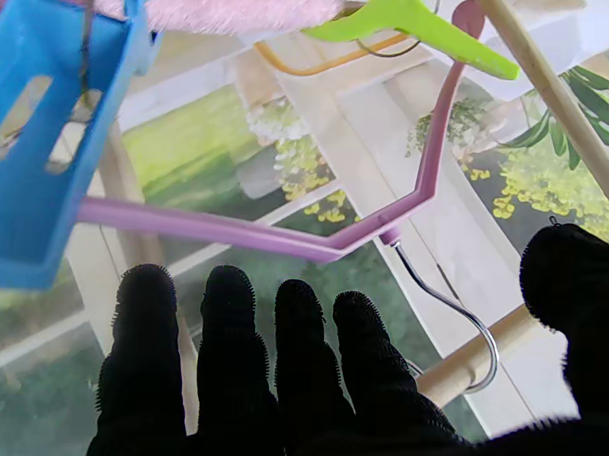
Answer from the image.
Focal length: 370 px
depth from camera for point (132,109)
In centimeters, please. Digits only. 48.0
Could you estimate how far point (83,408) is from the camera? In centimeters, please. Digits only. 41.4
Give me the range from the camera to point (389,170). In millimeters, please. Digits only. 426
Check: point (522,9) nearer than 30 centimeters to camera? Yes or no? no
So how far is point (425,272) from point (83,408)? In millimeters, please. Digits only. 391
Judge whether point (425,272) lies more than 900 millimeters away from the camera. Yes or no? no
